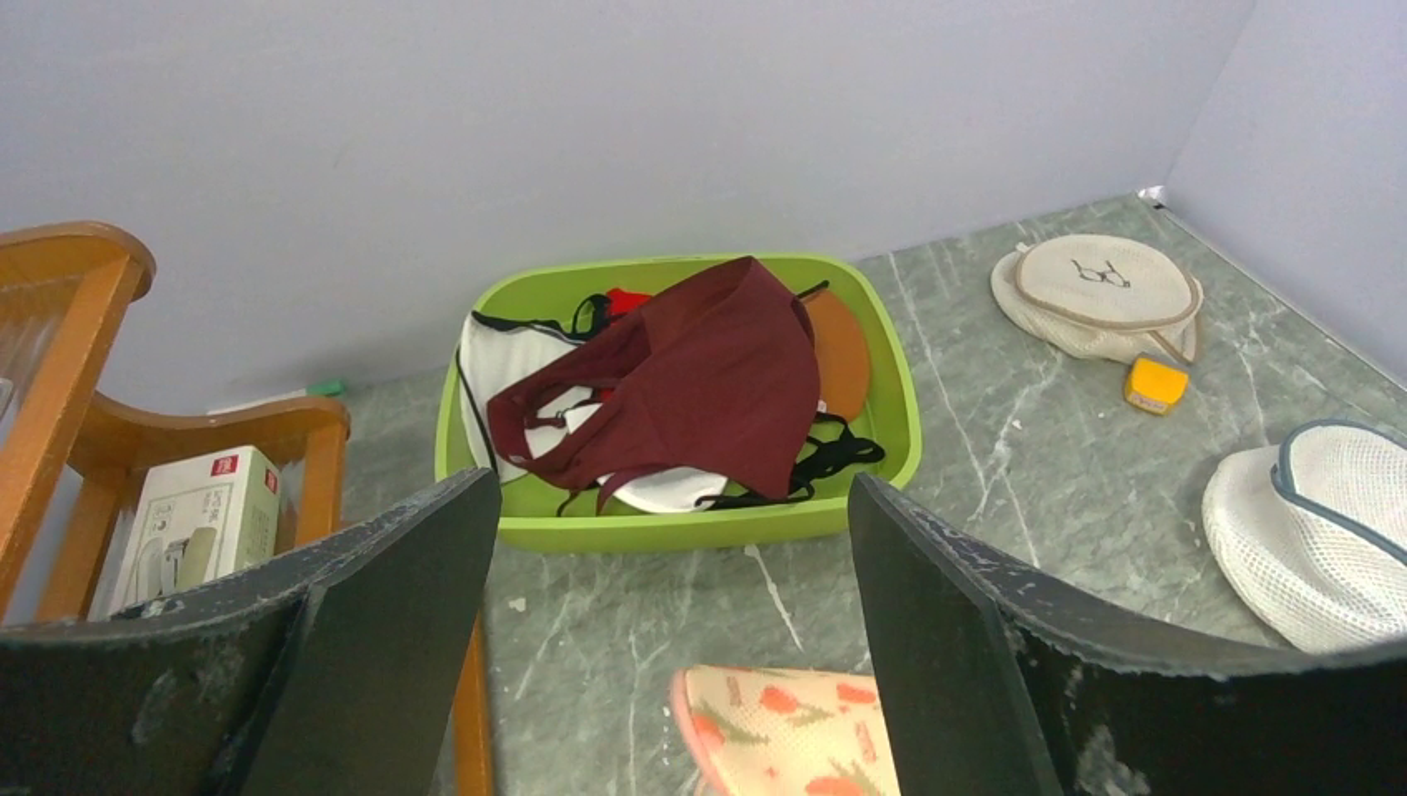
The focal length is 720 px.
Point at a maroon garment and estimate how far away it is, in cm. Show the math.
Position in the image: (705, 360)
Edges: (570, 490), (812, 339)
Size in the image = sqrt((812 - 570)^2 + (490 - 339)^2) = 285 px
Real size: about 21.4 cm
Distance from the camera = focal length * real size / size in the image = 720 * 21.4 / 285 = 54.1 cm
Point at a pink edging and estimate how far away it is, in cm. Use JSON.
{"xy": [701, 753], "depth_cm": 36.0}
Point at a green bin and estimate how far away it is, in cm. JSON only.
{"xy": [545, 294], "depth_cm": 65.6}
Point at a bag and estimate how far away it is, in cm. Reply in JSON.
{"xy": [1097, 294], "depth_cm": 67.0}
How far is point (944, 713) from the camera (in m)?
0.090
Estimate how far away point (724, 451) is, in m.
0.537
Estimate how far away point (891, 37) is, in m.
0.610
